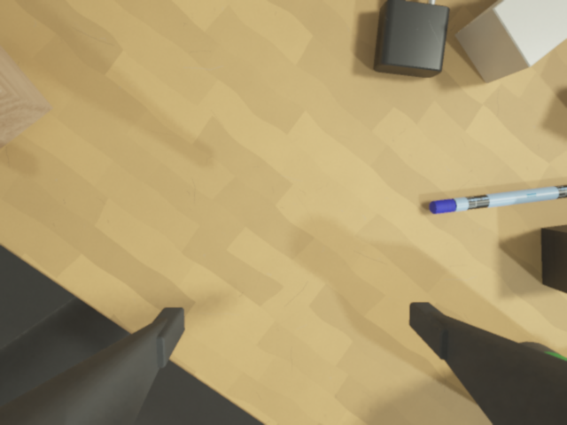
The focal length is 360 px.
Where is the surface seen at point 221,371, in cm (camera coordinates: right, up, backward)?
(-3.9, -10.2, -23.1)

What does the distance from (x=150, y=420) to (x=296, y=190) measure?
940 millimetres

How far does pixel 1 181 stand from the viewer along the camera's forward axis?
0.207 metres

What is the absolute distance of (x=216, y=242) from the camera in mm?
222

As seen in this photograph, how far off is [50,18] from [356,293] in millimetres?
240

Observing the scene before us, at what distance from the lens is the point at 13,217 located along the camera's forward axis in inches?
8.27

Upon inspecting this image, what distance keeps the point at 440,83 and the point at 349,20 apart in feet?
0.223

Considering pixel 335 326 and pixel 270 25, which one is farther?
pixel 335 326

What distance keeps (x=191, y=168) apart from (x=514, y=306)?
23.0 centimetres

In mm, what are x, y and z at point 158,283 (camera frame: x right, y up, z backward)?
(-77, -44, -221)

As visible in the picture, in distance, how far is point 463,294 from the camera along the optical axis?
0.785ft

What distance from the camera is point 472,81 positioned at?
22.5 cm

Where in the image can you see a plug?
(411, 38)

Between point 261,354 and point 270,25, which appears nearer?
point 270,25

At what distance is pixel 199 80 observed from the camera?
211mm

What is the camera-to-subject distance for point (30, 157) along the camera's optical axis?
0.207 meters

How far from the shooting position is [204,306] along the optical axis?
22.5 centimetres

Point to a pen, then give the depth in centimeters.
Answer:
[498, 199], 22.5 centimeters

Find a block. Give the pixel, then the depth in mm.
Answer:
(513, 35), 187 mm
